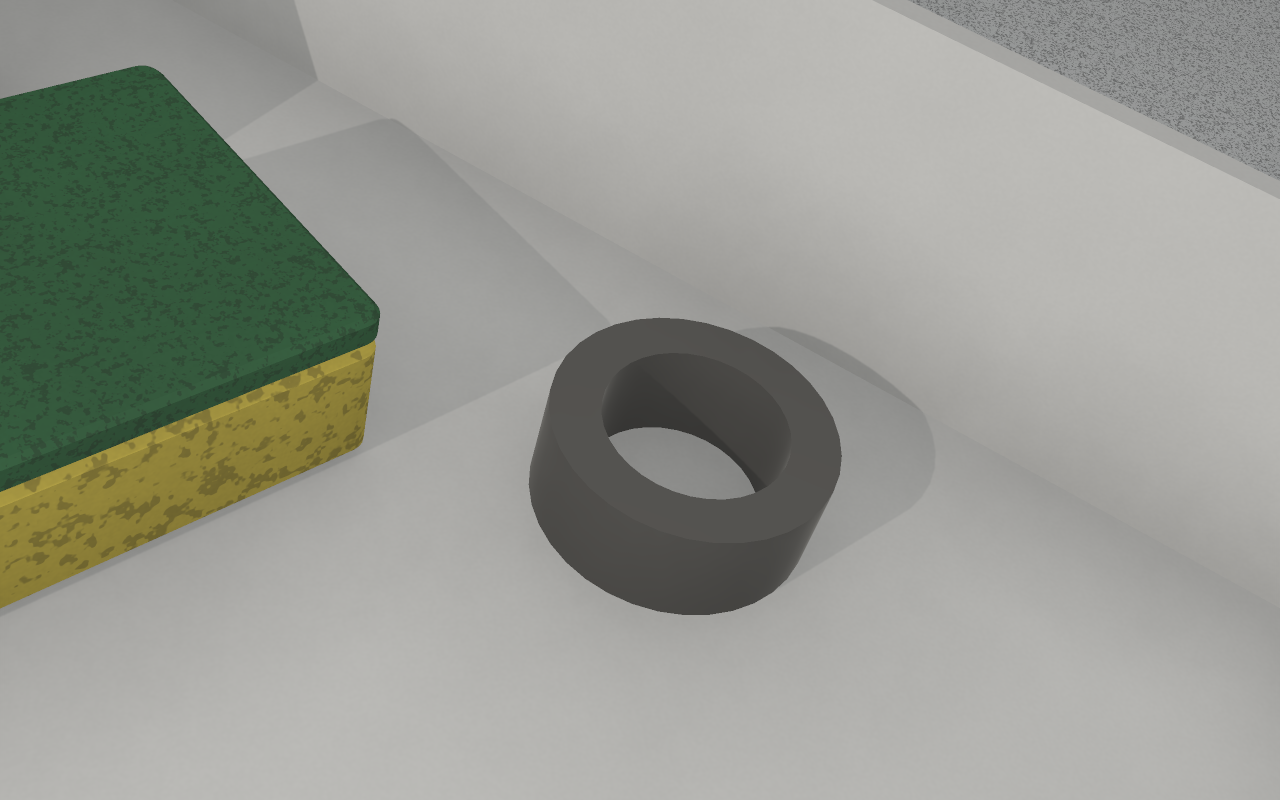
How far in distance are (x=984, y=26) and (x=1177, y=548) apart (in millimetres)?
1753

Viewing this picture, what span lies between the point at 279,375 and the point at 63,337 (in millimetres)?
30

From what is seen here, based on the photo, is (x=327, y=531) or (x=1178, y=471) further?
(x=1178, y=471)

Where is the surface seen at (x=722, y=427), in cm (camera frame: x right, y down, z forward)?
(1.5, 0.5, 25.6)

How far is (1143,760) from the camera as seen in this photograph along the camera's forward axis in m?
0.23

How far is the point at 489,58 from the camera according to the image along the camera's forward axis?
0.28m

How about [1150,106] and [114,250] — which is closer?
[114,250]

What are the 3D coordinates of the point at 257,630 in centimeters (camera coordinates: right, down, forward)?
(-5.6, 3.4, 21.3)

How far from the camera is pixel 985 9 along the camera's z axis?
6.357 ft

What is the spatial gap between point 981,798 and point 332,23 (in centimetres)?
19.5

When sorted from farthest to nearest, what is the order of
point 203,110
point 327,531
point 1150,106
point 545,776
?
point 1150,106 > point 203,110 > point 327,531 > point 545,776

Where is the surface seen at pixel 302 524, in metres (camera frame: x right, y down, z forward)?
(-0.053, 0.020, 0.228)

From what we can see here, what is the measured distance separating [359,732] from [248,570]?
0.106 feet

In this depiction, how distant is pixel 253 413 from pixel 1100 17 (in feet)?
6.52

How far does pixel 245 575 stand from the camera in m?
0.22

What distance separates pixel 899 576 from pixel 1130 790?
0.163ft

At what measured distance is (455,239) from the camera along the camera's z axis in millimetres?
282

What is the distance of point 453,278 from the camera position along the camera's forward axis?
0.28 meters

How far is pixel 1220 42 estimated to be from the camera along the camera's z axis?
79.86 inches

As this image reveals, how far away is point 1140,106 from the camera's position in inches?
72.89

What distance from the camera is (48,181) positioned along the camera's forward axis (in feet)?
0.73

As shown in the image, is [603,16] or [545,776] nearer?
[545,776]

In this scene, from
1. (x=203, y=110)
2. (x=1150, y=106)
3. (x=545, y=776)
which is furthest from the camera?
(x=1150, y=106)
